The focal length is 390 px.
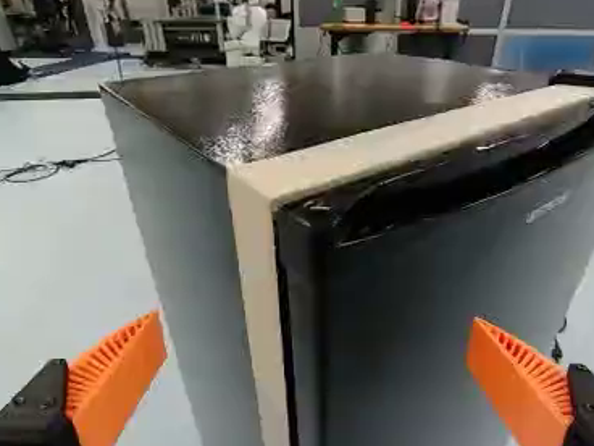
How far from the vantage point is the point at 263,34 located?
2699 mm

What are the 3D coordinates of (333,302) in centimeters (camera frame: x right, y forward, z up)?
(1.9, 19.7, -4.2)

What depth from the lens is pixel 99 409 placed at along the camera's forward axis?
0.419 ft

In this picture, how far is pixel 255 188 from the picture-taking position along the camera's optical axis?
0.207 metres

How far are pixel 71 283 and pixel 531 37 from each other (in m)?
3.778

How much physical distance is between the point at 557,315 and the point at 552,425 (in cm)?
48.0

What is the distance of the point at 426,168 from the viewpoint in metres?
0.231

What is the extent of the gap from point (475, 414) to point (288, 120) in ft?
1.337

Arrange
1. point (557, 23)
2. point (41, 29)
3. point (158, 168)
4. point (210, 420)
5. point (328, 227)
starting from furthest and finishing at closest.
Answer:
point (41, 29)
point (557, 23)
point (210, 420)
point (158, 168)
point (328, 227)

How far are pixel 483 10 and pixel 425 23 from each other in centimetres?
53.6

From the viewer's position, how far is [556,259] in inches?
15.22

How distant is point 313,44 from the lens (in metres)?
3.387

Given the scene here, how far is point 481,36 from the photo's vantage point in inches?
129.01

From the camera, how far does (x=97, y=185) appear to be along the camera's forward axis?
2.241 metres

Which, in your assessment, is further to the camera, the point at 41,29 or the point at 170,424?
the point at 41,29

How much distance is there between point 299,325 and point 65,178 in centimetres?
252.9

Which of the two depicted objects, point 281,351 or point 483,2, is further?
point 483,2

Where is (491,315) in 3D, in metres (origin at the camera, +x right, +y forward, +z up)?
(0.179, 0.340, -0.086)

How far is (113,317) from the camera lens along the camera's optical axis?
1274 mm

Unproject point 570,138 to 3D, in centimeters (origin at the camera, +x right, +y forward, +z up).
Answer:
(23.3, 31.6, 7.2)

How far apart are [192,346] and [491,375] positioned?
438 mm

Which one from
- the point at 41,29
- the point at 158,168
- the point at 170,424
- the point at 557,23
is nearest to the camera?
the point at 158,168

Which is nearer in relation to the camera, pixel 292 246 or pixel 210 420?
pixel 292 246
